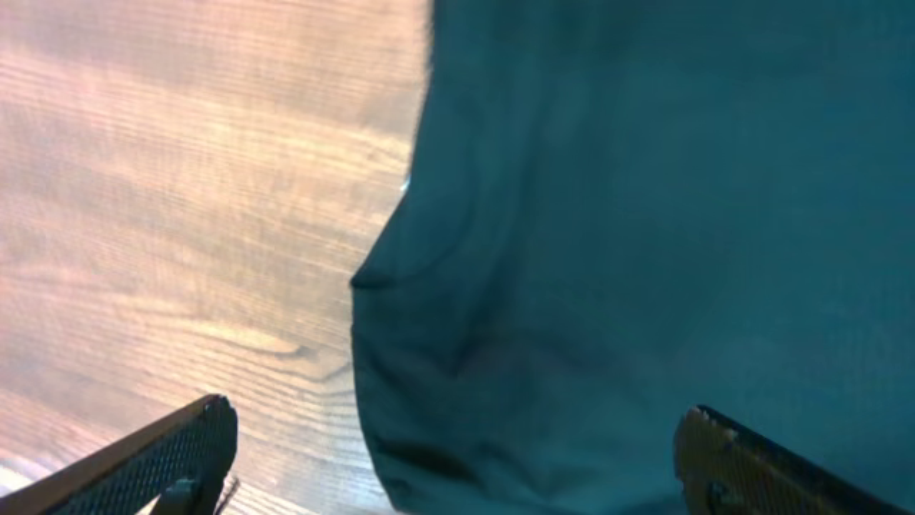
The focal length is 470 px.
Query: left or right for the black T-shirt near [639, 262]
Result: right
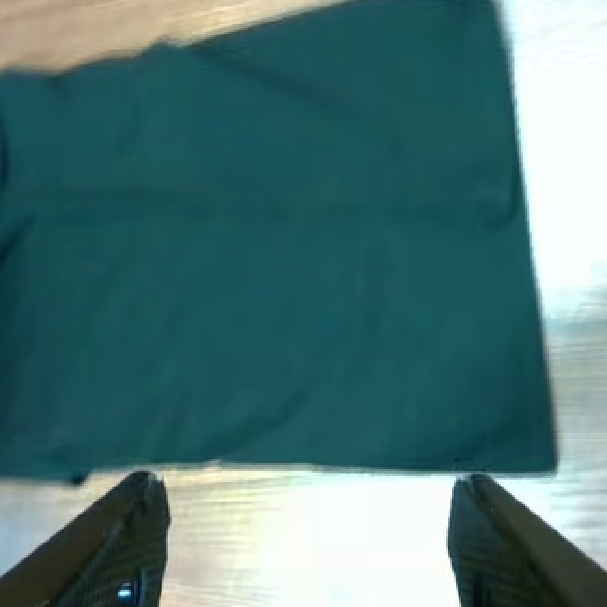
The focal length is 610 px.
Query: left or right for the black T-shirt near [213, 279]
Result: left
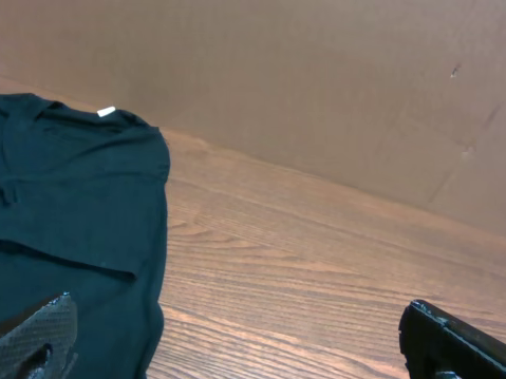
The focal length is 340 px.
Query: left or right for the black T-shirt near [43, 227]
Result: left
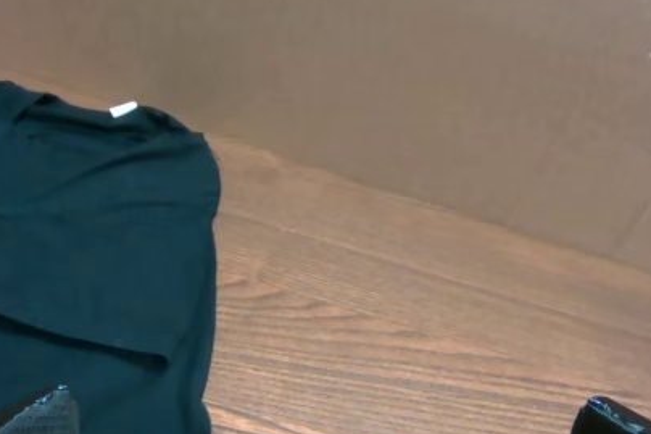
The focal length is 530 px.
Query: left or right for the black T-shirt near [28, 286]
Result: left
